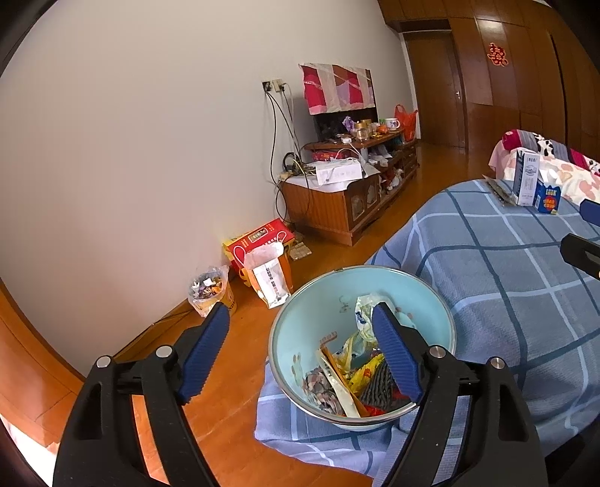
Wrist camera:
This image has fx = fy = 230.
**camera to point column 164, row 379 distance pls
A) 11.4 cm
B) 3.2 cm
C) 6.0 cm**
C

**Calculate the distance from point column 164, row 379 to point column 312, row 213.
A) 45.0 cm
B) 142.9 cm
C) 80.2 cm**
B

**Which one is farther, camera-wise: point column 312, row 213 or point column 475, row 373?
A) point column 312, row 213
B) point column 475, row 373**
A

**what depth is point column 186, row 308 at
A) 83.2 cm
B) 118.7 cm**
B

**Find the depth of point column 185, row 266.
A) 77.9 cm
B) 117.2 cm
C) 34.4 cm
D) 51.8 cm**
B

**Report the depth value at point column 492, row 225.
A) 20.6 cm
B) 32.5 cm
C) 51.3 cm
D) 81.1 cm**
B

